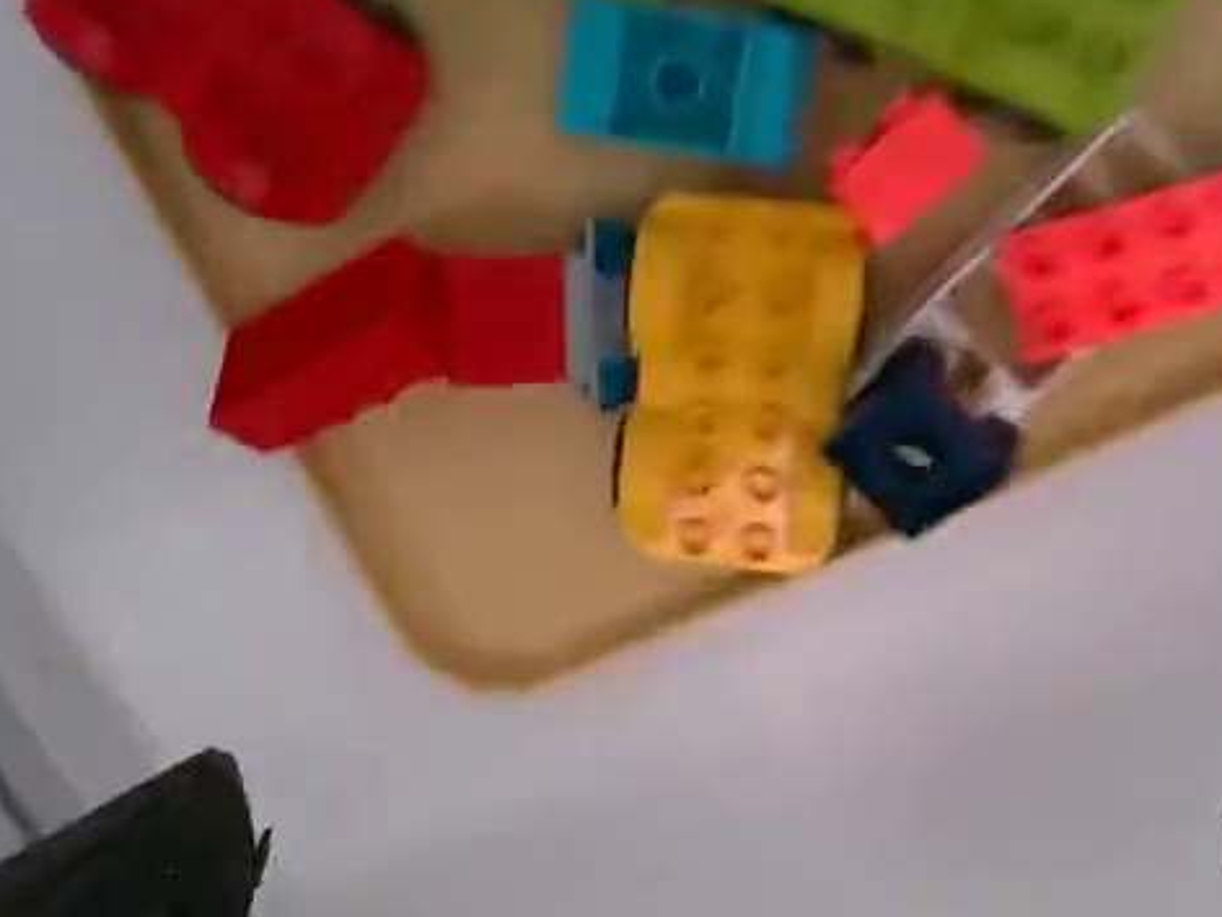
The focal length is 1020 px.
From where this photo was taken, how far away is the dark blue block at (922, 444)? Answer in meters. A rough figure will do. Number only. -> 0.24
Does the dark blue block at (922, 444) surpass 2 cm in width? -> yep
